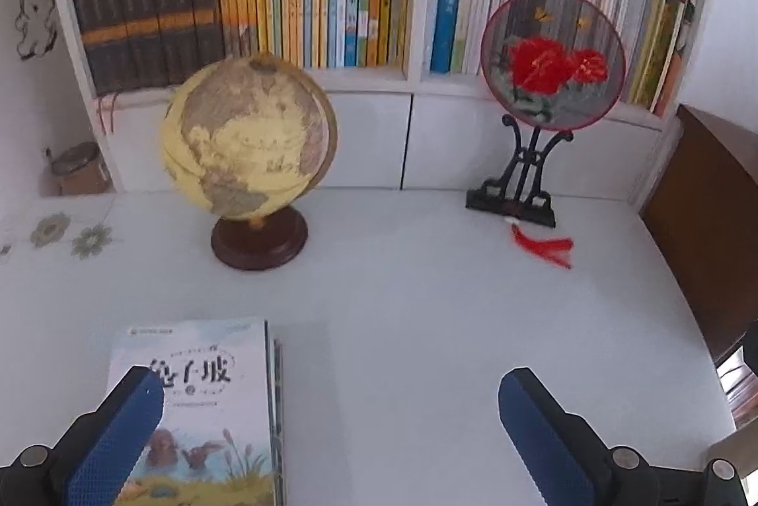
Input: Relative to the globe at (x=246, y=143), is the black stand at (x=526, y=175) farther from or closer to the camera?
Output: farther
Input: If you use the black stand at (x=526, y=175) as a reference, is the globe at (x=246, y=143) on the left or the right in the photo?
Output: left
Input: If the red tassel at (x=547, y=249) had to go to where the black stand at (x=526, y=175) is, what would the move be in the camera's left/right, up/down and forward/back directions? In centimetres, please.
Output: left: 2.6, up: 11.7, forward: 1.6
